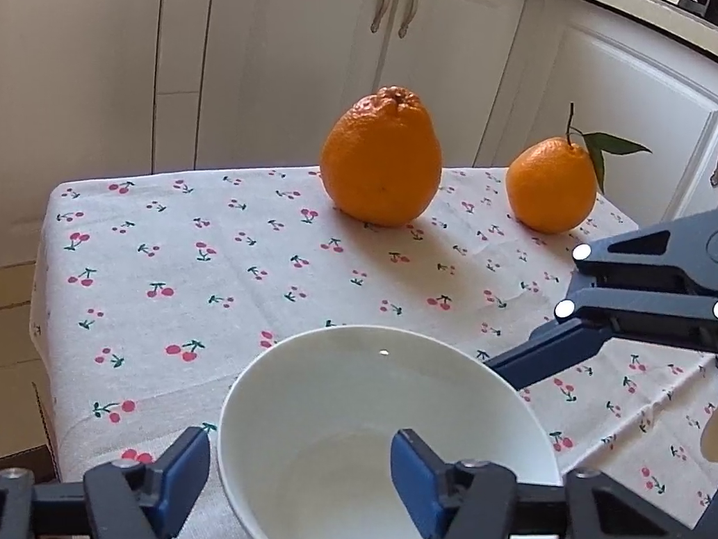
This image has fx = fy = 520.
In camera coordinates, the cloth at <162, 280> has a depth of 267 millimeters.
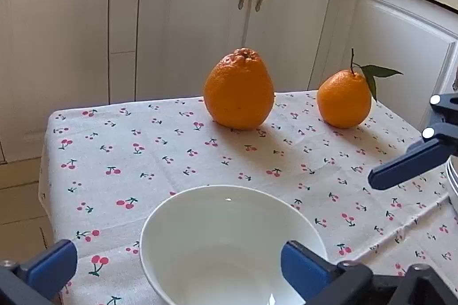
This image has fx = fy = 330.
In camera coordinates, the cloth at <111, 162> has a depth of 312 millimeters.
